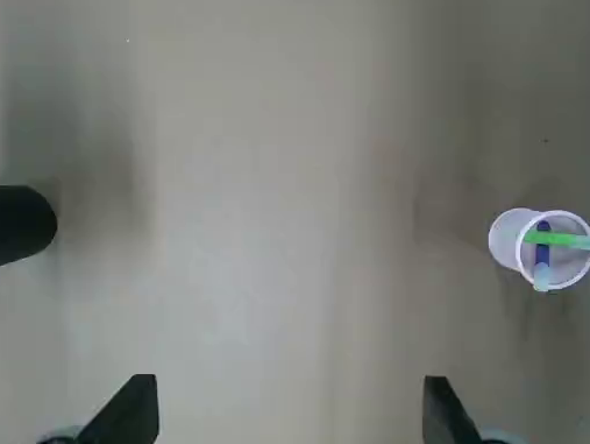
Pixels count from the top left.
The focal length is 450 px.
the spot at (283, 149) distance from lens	59.1 centimeters.
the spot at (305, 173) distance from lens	59.3 centimeters.
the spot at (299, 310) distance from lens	61.2 centimeters.
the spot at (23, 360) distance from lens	63.6 centimeters.
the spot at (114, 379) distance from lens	63.3 centimeters.
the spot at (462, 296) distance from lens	60.1 centimeters.
